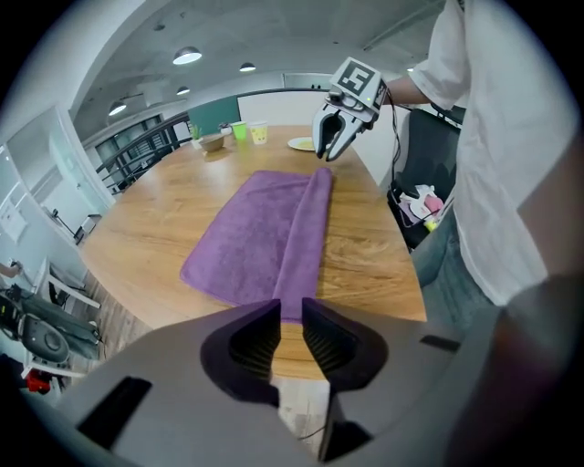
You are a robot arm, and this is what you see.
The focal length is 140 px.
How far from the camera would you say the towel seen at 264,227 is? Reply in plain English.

21.7 centimetres or so.

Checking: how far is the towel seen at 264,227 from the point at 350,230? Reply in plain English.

Around 14.0 centimetres, point to point.

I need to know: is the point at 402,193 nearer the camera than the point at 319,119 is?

no

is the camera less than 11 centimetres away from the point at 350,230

no

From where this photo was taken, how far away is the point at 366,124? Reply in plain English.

Depth: 20.3 centimetres.

